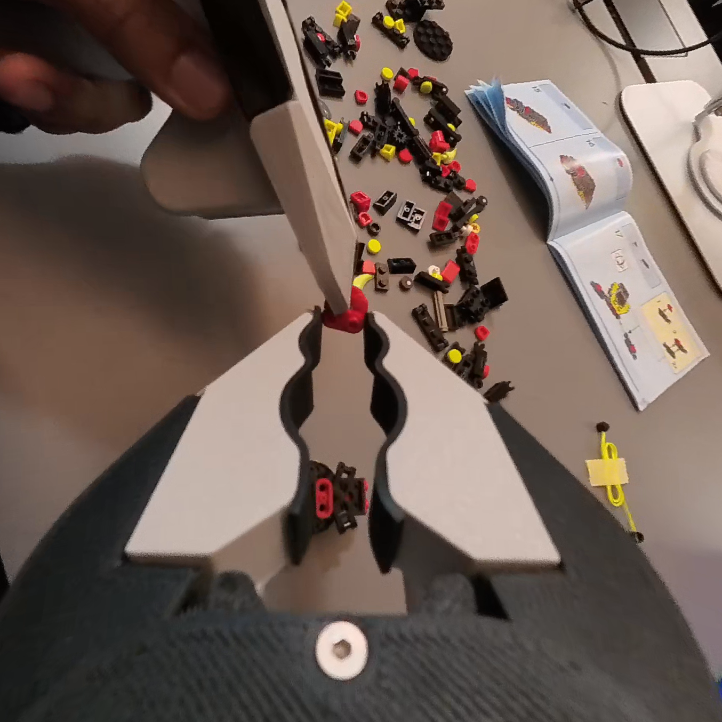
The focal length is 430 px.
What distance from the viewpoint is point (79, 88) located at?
0.423 ft

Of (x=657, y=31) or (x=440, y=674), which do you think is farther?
(x=657, y=31)

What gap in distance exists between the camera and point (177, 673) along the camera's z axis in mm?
48

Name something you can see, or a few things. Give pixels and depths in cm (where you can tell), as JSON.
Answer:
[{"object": "open instruction booklet", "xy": [597, 229], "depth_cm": 33.4}, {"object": "yellow cord", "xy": [611, 479]}]

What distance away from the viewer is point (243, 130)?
0.12 meters

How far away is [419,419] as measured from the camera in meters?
0.09

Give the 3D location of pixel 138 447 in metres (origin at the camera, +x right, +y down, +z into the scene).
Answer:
(-0.043, 0.016, 0.081)

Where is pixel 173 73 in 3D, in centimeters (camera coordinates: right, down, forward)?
(-5.1, -7.8, 11.2)

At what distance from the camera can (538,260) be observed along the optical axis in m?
0.31

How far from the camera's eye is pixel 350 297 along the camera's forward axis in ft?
0.50

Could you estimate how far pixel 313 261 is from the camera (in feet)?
0.45

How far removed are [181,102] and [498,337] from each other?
0.21 metres

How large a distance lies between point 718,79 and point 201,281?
0.63m

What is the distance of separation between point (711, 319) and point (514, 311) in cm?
21.3

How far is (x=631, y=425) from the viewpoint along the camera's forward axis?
30.1cm

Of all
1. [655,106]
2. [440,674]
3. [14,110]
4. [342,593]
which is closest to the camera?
[440,674]

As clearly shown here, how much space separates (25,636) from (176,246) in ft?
0.59

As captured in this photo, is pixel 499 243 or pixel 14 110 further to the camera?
pixel 499 243
